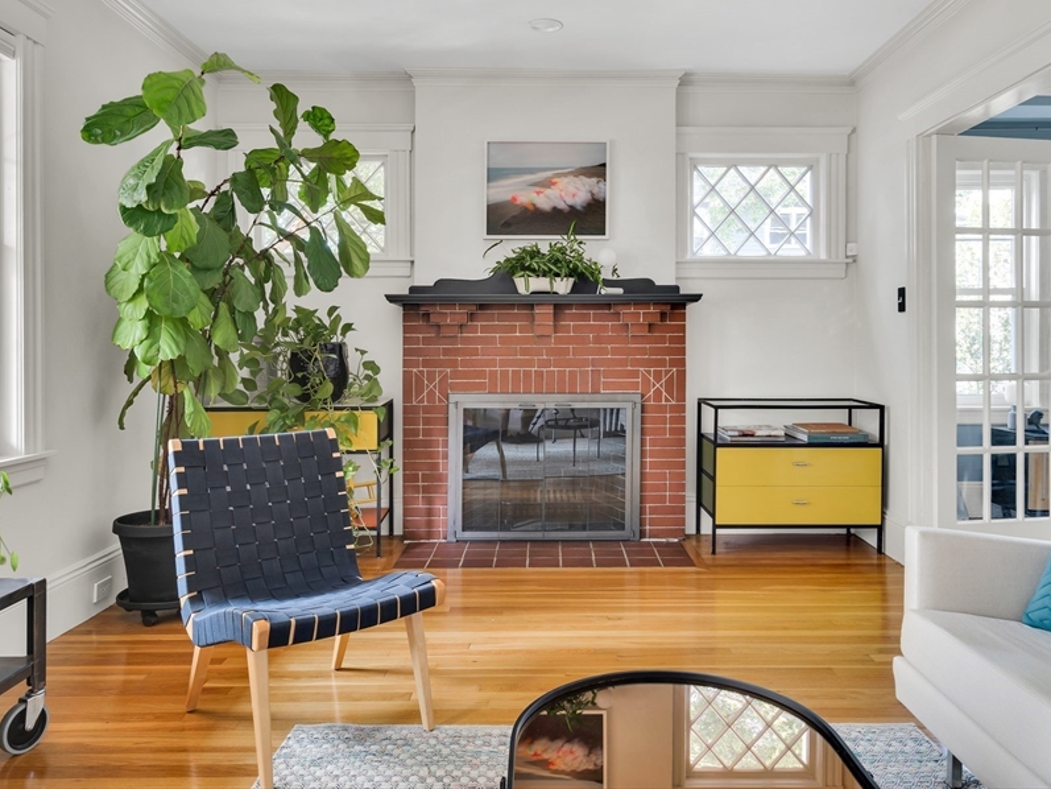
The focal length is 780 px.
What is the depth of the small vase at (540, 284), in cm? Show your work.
Edge pixels: (514, 284), (573, 284)
Physical size ≈ 31.2 cm
Size in pixels = 573 - 514 = 59 px
Distance = focal length * physical size / size in pixels = 780 * 31.2 / 59 = 412.5 cm
